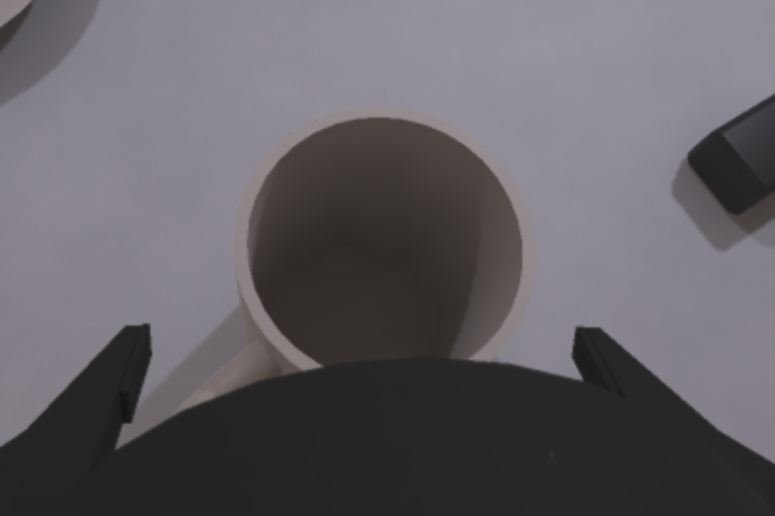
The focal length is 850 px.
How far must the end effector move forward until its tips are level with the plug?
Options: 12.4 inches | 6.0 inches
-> 6.0 inches
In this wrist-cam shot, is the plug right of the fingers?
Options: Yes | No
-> Yes
